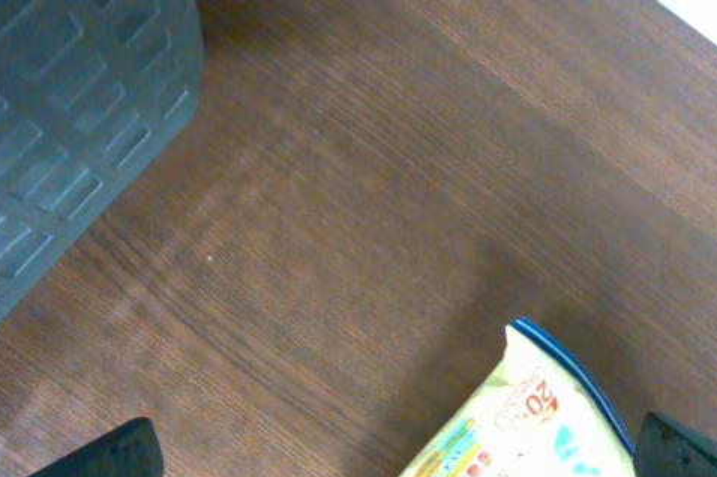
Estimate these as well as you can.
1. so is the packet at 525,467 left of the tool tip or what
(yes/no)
no
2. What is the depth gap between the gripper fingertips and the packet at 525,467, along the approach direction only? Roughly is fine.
0.12 m
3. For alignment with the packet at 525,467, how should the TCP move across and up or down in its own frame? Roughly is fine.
0.07 m to the right, 0.14 m down
